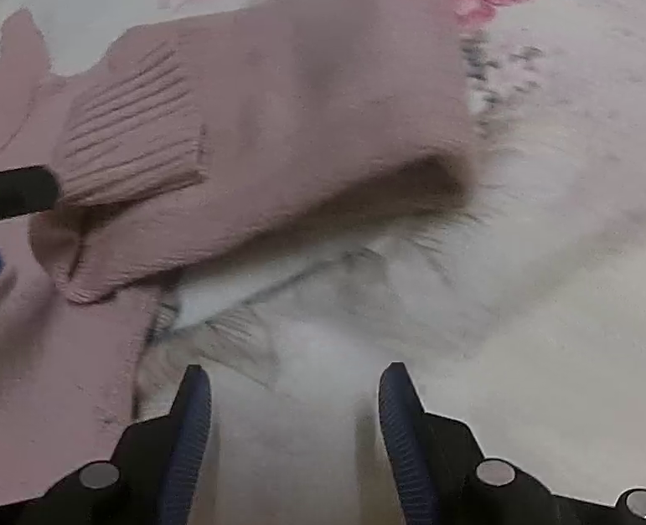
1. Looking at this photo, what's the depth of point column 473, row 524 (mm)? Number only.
72
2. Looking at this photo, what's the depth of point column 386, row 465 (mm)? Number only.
141
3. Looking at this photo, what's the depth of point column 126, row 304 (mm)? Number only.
205
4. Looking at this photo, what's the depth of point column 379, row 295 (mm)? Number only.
161
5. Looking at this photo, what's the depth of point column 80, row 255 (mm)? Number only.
209
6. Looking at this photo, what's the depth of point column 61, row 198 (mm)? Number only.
189
